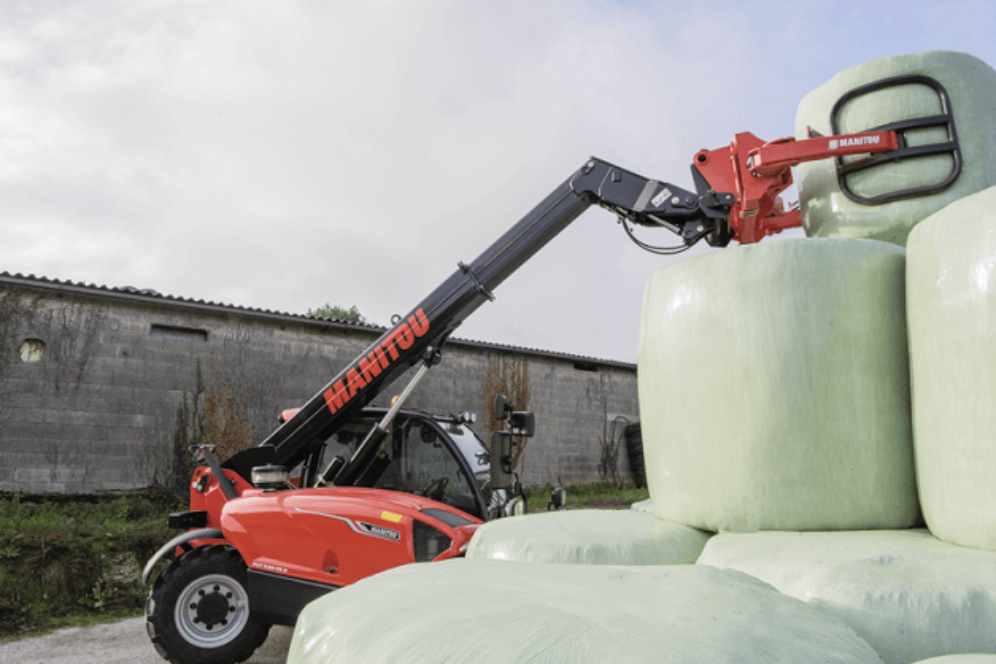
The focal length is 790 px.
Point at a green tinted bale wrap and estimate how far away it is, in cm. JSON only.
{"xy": [780, 389], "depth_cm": 299.1}
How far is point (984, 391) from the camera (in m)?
2.70
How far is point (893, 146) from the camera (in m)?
3.41
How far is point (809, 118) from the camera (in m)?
3.69
